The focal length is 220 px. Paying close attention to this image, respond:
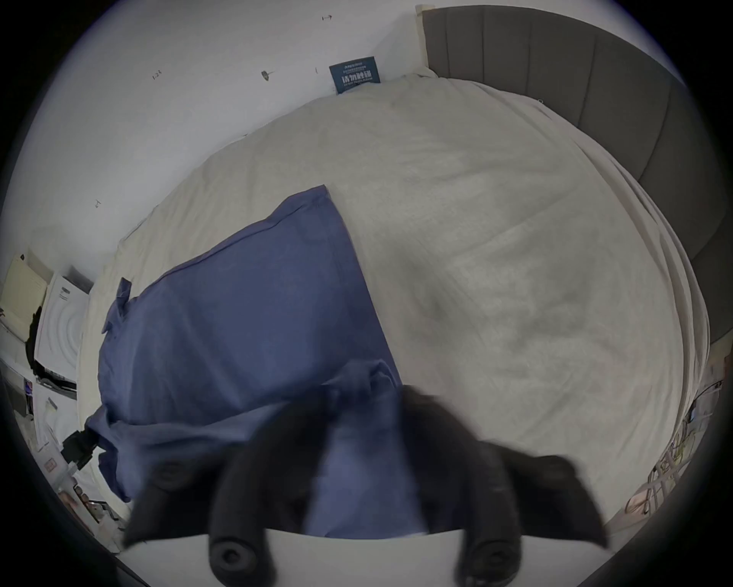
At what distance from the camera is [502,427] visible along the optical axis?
0.117 meters

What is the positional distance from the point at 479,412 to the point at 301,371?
0.138 m

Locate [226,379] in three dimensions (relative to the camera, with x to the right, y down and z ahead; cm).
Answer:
(-12.8, 7.8, 16.1)

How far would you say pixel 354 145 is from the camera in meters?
0.286

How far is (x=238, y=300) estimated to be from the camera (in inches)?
7.98

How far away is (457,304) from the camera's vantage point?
15.9cm

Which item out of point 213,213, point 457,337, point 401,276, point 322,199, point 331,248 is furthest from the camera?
point 213,213

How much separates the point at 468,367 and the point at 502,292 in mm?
67

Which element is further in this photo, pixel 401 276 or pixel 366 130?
pixel 366 130

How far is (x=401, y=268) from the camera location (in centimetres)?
18.0

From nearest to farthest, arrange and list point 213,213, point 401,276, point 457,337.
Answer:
point 457,337 → point 401,276 → point 213,213

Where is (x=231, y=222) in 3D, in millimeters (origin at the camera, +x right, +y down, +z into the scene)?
(-199, -106, 269)

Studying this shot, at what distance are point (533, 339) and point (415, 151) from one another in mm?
261

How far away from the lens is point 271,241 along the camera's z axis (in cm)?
22.7

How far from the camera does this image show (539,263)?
0.154 m

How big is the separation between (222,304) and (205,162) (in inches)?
28.56

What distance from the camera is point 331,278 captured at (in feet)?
0.622

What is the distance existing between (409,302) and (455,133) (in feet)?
0.922

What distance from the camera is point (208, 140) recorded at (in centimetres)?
54.4

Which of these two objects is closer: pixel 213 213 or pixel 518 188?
pixel 518 188

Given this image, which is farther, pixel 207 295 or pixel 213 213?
pixel 213 213

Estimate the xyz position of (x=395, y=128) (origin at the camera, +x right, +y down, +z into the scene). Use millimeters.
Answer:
(48, -275, 290)

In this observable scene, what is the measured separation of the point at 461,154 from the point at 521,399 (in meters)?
0.279
